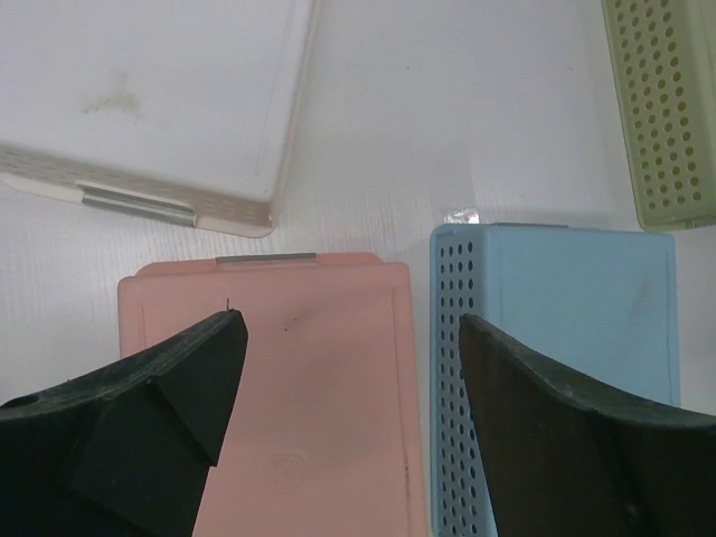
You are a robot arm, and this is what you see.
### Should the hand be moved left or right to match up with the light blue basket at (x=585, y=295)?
The answer is right.

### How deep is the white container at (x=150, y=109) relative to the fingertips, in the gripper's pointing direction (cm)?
16.7 centimetres forward.

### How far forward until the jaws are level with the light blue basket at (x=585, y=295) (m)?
Around 0.128 metres to go.

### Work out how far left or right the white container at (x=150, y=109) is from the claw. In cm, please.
Probably 13.0 centimetres to the left.

